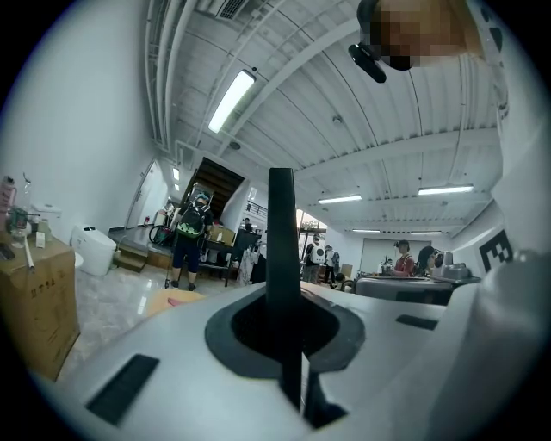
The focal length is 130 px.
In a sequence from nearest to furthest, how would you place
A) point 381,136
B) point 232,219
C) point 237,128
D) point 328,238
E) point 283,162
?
point 381,136 < point 237,128 < point 283,162 < point 232,219 < point 328,238

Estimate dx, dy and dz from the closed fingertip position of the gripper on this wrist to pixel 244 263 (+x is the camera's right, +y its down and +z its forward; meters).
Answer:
(-0.793, 0.988, 2.757)

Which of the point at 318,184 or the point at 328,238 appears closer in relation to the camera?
the point at 318,184

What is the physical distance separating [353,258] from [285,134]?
574.7 cm

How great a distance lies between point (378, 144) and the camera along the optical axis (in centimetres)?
156.7

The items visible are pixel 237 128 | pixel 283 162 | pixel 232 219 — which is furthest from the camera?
pixel 232 219

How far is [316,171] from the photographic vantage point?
2527mm

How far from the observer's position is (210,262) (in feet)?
8.349

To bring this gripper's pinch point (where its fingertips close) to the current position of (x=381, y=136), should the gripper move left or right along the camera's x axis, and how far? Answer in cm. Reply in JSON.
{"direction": "right", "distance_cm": 150.3}

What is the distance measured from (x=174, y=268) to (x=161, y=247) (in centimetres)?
118.0

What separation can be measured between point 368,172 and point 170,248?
4645mm

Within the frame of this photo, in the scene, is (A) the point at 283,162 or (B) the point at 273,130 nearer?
(B) the point at 273,130

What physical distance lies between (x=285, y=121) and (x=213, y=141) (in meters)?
1.705

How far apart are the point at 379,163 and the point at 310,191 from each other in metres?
1.939

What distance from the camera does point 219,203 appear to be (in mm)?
4176

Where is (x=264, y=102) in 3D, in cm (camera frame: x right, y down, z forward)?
(-19.5, -161.5, 143.8)

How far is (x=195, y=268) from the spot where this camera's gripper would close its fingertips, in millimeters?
2218

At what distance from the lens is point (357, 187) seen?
2816mm

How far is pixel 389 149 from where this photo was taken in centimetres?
147.0

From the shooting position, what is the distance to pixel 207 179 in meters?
3.354

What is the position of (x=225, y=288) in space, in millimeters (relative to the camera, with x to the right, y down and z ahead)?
(-1042, 1359, 2239)

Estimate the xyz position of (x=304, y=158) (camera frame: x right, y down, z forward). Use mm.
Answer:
(514, -1198, 2453)

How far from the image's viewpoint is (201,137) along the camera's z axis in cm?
230.1

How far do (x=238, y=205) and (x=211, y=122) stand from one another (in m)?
2.257

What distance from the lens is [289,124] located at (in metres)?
1.745

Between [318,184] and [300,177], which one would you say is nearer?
[300,177]

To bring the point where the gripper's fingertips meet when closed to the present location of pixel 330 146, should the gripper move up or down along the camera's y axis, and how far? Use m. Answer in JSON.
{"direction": "up", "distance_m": 1.278}
